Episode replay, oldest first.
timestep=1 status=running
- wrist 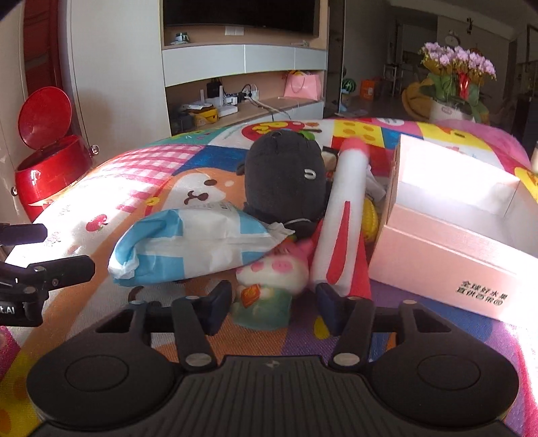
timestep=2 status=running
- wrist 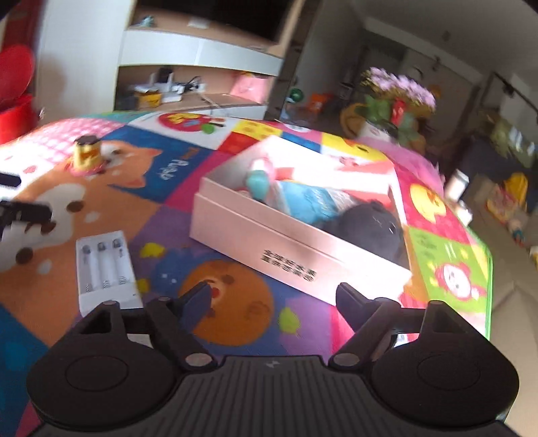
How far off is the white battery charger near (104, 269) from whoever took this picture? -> I'd estimate 16.1 cm.
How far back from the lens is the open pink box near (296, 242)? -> About 20.0 cm from the camera.
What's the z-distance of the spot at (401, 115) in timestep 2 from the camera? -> 106.8 cm, roughly.
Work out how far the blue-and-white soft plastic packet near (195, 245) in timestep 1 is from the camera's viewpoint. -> Depth: 14.1 cm.
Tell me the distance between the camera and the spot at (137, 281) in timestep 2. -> Approximately 18.1 cm.
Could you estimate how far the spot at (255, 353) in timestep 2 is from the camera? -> About 16.8 cm.
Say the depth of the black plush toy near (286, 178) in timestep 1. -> About 18.5 cm.
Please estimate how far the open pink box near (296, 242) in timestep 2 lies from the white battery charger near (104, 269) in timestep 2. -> Roughly 15.6 cm.
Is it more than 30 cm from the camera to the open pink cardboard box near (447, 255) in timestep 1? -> Nope
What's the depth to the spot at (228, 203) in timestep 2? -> Maybe 20.5 cm.
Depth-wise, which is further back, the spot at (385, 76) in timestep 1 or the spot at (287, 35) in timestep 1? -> The spot at (385, 76) in timestep 1, I'd say.
